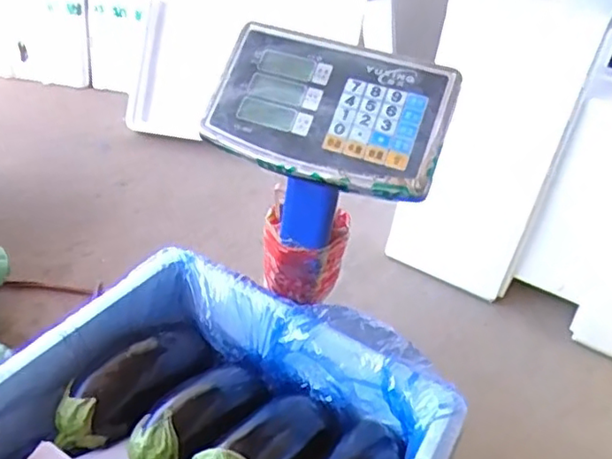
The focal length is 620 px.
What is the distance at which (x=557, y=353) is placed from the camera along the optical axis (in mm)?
1127

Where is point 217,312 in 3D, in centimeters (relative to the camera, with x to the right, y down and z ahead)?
(-9.4, 8.8, 65.4)

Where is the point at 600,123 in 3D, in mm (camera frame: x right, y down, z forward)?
(455, -166, 1002)

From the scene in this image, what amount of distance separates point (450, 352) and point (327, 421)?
1.593ft

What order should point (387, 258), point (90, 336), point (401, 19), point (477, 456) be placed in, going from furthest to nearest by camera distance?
point (401, 19)
point (387, 258)
point (477, 456)
point (90, 336)

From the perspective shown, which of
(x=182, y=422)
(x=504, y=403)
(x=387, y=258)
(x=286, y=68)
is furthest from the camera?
(x=387, y=258)

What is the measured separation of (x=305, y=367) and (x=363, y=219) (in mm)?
709

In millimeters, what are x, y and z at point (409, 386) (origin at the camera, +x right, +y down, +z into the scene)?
(92, 141, 575)

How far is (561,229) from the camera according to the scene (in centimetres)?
111.0

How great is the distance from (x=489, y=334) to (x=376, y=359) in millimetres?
586

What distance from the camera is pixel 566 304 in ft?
3.85

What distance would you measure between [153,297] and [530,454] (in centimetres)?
62.8

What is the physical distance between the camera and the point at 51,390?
56.1 centimetres

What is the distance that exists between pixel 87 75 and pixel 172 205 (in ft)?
2.33

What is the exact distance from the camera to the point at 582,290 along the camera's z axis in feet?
3.70

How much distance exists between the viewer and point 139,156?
1418 millimetres

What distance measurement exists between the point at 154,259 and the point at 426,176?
0.30 m

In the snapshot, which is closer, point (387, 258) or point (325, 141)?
point (325, 141)

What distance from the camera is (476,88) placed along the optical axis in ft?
3.57

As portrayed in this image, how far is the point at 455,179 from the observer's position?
3.903 ft

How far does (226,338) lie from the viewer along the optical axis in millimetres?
667

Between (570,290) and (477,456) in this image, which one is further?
(570,290)
